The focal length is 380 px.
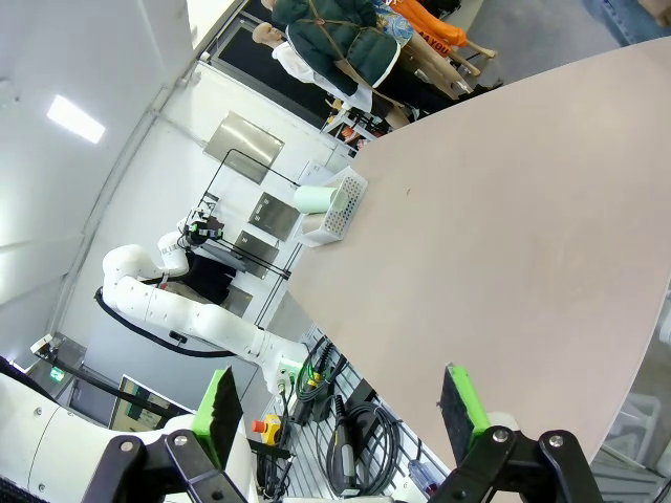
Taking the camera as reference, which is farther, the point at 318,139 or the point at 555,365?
the point at 318,139

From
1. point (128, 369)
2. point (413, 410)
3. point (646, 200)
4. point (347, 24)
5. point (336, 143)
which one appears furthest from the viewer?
point (336, 143)

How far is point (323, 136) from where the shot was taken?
4.536 metres

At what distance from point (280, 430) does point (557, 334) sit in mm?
914

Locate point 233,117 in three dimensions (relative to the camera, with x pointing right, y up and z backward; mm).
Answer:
(-1224, 1745, -4224)

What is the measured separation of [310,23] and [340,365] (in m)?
1.872

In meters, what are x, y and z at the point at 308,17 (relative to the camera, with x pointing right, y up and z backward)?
(-0.154, 1.412, -1.862)

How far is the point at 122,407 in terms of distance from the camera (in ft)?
3.622

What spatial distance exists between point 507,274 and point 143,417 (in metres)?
1.227

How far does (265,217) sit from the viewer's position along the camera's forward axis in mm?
4424

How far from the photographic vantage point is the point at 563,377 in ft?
0.982

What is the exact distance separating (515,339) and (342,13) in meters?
2.207

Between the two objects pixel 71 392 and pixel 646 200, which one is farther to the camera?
pixel 71 392

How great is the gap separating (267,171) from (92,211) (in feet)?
7.123

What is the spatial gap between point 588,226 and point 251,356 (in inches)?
39.27

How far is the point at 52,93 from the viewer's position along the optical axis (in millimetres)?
1952

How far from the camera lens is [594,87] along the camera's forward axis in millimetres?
403

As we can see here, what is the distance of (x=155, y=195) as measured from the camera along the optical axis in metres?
4.087

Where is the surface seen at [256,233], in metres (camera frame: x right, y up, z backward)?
(-0.930, 0.358, -4.398)

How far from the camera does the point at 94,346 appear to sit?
380.7 cm

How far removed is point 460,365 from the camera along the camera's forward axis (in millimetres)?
430

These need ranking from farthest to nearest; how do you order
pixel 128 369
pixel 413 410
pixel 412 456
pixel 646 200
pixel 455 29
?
pixel 128 369, pixel 455 29, pixel 412 456, pixel 413 410, pixel 646 200

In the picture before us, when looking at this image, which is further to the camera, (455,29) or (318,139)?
(318,139)
